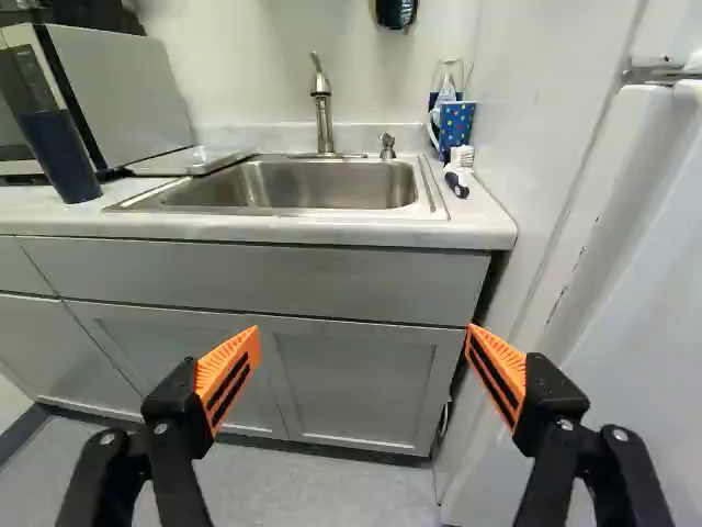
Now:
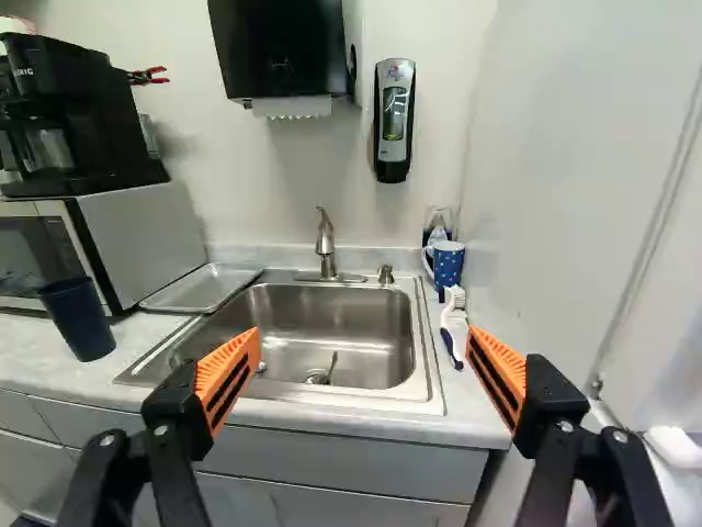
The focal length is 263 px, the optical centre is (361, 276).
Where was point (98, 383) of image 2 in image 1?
[87, 214]
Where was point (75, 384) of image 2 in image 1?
[62, 217]
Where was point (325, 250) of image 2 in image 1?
[320, 89]
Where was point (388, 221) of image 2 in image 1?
[390, 89]
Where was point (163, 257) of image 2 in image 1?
[146, 123]
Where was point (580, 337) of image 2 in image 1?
[610, 30]
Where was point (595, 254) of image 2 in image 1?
out of view
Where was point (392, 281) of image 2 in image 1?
[393, 157]
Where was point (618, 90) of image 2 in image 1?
out of view
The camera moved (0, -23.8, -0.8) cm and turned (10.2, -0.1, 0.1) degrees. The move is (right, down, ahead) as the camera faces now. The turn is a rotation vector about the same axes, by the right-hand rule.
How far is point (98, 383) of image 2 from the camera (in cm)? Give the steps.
In image 1: (87, 214)
Lens distortion: too large to triangulate
Estimated depth ≈ 50.5 cm
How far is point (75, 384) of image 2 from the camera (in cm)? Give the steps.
In image 1: (62, 217)
Lens distortion: too large to triangulate
Estimated depth ≈ 50.3 cm
